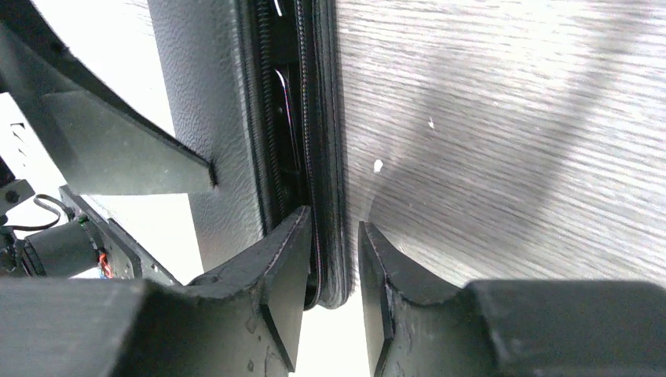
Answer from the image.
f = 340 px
How far away from the fingertips is the black zippered fabric case @ column 246, row 50? Measure in m.
=> ~0.078 metres
How far away from the fingertips is the grained leather @ column 197, row 34? Measure in m.
=> ~0.096 metres
